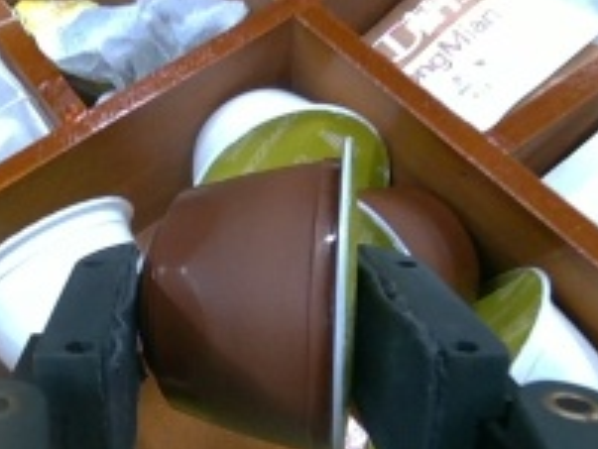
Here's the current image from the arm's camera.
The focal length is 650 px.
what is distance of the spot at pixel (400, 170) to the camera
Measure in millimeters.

170

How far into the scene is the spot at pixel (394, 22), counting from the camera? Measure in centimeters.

19.2

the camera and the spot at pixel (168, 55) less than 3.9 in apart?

No.

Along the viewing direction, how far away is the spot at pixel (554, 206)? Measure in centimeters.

14.1

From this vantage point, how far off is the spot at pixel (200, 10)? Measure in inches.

7.2

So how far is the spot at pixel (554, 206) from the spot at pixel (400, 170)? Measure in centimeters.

4.0

